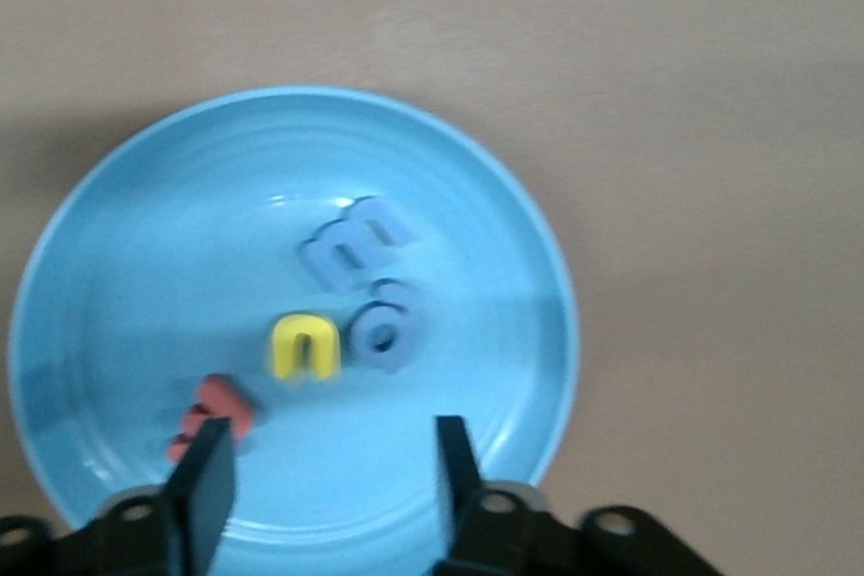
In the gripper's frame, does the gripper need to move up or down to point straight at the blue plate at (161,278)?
up
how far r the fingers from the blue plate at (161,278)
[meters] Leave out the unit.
0.11
